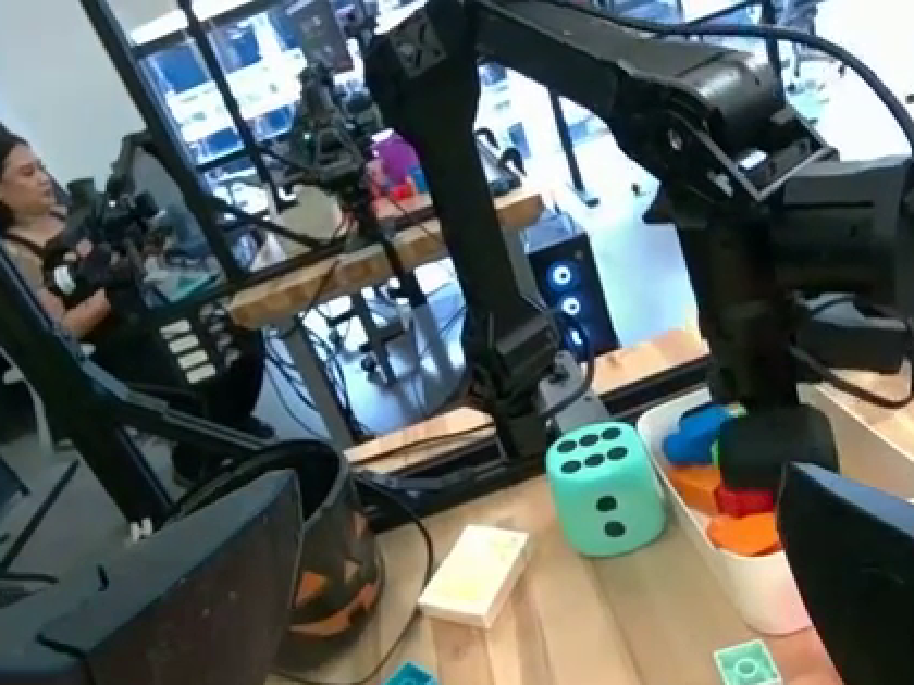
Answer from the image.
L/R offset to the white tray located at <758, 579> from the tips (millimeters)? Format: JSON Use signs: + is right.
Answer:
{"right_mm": 156}
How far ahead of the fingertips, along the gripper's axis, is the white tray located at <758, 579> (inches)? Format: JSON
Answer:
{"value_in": 10.8}
